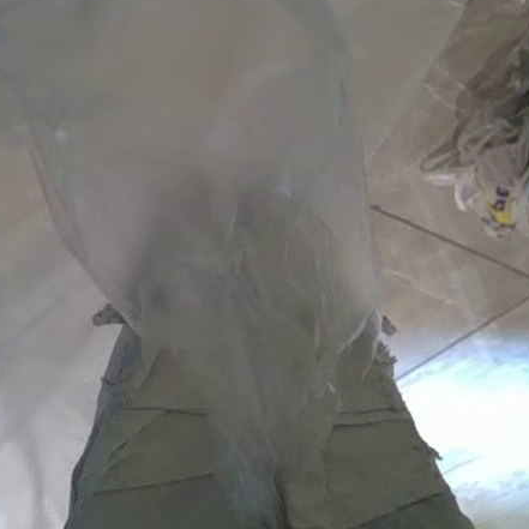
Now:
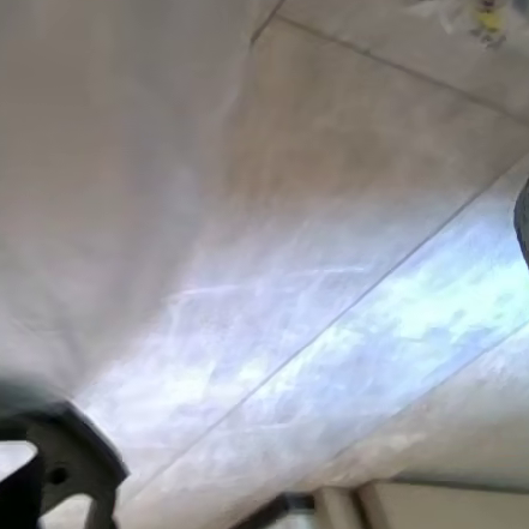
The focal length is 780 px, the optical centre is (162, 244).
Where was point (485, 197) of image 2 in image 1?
[478, 335]
